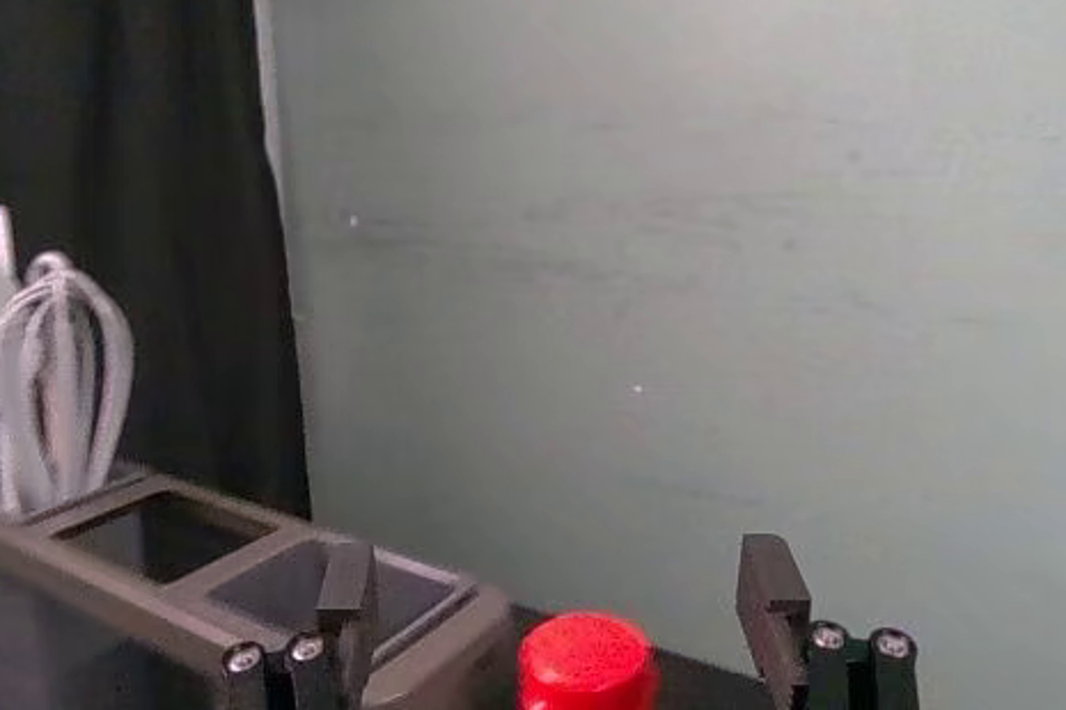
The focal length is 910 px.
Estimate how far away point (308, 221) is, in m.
0.978
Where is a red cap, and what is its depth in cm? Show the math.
Location: (585, 669)
Edges: (519, 683), (656, 683)
Size in pixels = 656 − 519 = 137 px
Actual size ≈ 3.1 cm
Distance = focal length × actual size / size in pixels = 910 × 3.1 / 137 = 20.6 cm
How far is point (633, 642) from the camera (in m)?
0.207
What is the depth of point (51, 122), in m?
0.863
